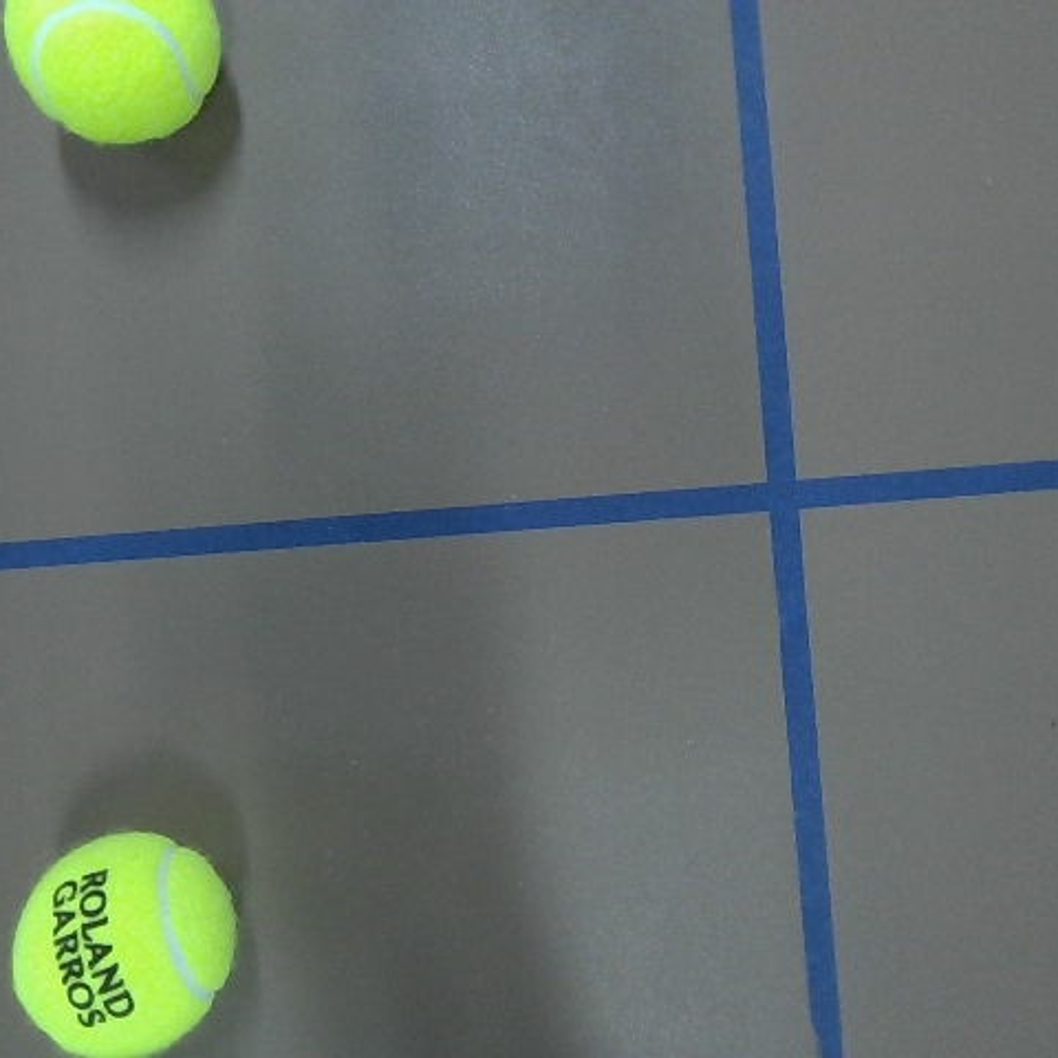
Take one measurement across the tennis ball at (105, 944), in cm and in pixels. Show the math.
Real size ≈ 6.8 cm
Opposite edges: (12, 944), (236, 944)
Size in the image = 236 - 12 = 224 px
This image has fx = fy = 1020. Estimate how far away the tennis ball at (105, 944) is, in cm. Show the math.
Distance = focal length · real size / size in the image = 1020 · 6.8 / 224 = 31.0 cm
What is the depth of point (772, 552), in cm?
35.6
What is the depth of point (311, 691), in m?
0.368
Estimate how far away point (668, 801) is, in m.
0.356
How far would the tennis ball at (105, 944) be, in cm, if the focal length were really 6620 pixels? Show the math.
Distance = focal length · real size / size in the image = 6620 · 6.8 / 224 = 201.0 cm
